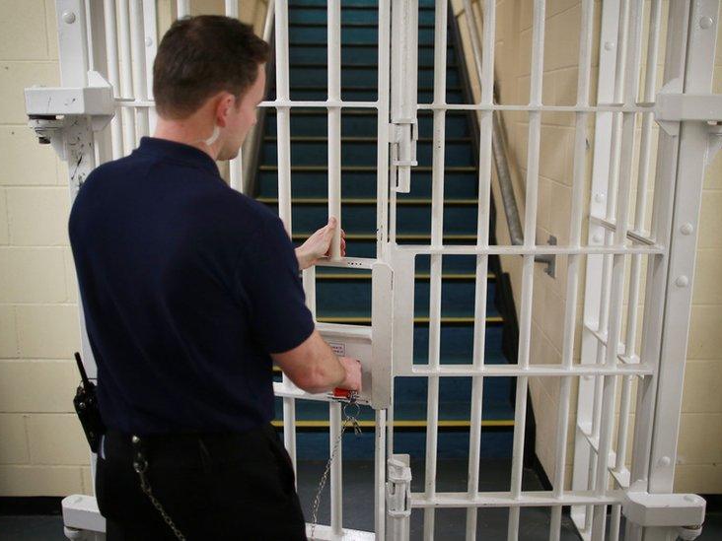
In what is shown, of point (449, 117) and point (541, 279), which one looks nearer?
point (541, 279)

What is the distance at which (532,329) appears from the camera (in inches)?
130

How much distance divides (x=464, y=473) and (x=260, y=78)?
227 centimetres

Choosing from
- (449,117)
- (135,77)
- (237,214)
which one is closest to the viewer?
(237,214)

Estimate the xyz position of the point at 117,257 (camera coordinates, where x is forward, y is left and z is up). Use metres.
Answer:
(1.22, 0.44, 0.02)

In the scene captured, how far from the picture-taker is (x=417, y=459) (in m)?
3.20

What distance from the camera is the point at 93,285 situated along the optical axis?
1293 mm

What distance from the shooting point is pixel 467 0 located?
10.7 feet

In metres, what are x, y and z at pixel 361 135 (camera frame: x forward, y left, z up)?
(4.41, 0.00, 0.87)

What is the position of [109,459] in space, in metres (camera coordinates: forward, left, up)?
(1.39, 0.51, -0.39)

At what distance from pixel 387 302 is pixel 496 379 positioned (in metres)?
1.81

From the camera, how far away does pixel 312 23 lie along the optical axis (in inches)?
198

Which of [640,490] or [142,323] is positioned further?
[640,490]

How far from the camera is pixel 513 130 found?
344cm

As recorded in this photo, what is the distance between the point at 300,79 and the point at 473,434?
10.6ft

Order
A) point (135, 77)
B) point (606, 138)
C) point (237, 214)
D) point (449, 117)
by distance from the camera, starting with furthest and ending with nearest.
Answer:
point (449, 117), point (606, 138), point (135, 77), point (237, 214)

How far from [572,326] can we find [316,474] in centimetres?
157

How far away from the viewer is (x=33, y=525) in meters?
2.79

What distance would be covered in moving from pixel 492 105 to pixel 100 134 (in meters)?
1.02

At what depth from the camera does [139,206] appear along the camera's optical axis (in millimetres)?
1212

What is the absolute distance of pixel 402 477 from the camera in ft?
6.10

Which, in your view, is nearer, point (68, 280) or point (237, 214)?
point (237, 214)

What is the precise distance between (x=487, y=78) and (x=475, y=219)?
2096mm
